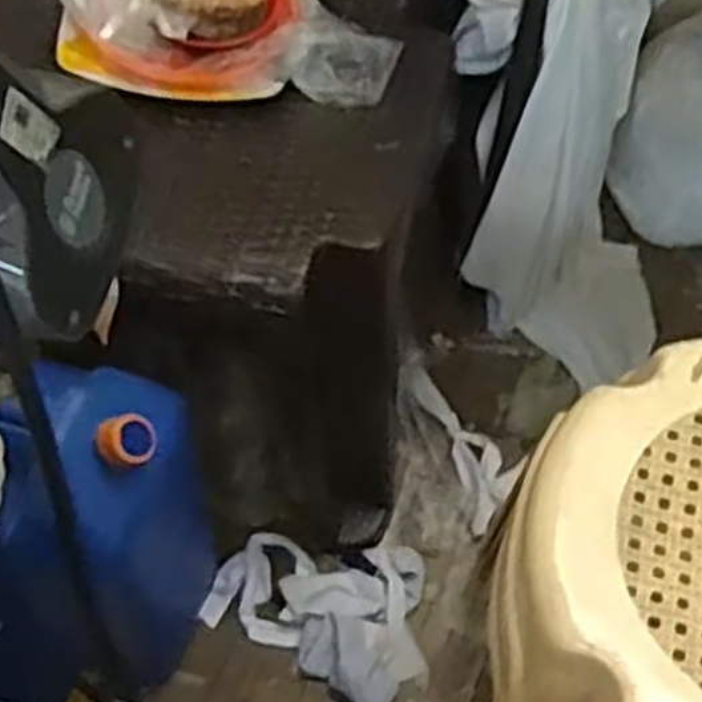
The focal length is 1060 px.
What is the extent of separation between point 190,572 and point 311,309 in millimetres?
326

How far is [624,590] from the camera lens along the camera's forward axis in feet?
2.01

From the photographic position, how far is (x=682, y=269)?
1352 mm

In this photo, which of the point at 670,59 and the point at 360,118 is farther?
the point at 670,59

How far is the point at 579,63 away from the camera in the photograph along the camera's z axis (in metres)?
0.98

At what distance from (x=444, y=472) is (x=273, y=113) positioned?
46.2 cm

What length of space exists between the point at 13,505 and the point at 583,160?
81.0 centimetres

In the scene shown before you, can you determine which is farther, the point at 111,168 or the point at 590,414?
the point at 590,414

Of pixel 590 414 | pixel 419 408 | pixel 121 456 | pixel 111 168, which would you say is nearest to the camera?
pixel 111 168

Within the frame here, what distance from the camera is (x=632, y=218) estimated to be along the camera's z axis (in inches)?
53.00

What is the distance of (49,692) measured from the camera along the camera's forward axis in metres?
0.44

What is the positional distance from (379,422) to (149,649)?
0.992 ft

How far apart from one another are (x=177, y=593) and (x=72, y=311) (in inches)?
24.76

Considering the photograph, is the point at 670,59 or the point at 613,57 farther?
the point at 670,59

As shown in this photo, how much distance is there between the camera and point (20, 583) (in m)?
0.42

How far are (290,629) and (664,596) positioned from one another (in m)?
0.57

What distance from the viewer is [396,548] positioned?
1143 mm

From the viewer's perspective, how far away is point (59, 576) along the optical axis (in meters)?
0.46

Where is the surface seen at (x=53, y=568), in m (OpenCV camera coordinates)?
(-0.128, 0.094, 0.457)

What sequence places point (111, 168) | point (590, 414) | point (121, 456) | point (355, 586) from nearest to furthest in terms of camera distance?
point (111, 168) < point (590, 414) < point (121, 456) < point (355, 586)

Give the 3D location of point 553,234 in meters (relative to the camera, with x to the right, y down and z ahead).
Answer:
(0.224, -0.128, 1.165)

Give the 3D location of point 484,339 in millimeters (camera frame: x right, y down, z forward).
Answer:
(166, -14, 1306)

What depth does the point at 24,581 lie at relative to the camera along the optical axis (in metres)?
0.42
